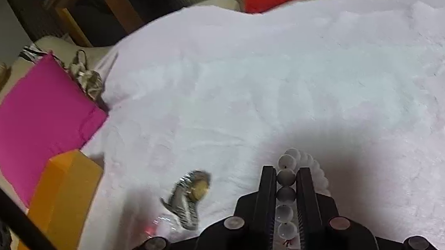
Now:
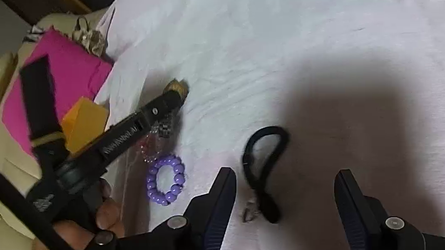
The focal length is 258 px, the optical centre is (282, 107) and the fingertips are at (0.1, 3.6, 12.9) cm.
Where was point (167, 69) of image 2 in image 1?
[176, 147]
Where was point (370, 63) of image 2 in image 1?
[410, 194]
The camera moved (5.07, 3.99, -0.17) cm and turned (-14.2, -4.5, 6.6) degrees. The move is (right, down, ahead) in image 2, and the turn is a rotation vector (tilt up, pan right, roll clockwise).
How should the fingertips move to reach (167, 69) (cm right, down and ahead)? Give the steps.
Same point in image 1: (176, 147)
Lens distortion: too large to triangulate
Depth ≈ 32.6 cm
Right of the camera ≈ -15.9 cm
Down from the camera ≈ -5.2 cm
Offset = (right, down, depth) − fingertips = (-15.9, -5.2, 32.6) − (0.1, 3.6, 12.9) = (-16.0, -8.8, 19.7) cm
Would the fingertips close on that exact spot? no
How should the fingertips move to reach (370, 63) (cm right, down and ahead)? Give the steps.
Same point in image 1: (410, 194)
Lens distortion: too large to triangulate
Depth ≈ 16.4 cm
Right of the camera ≈ 5.9 cm
Down from the camera ≈ -2.9 cm
Offset = (right, down, depth) − fingertips = (5.9, -2.9, 16.4) − (0.1, 3.6, 12.9) = (5.8, -6.5, 3.5) cm
Would the fingertips close on that exact spot? no
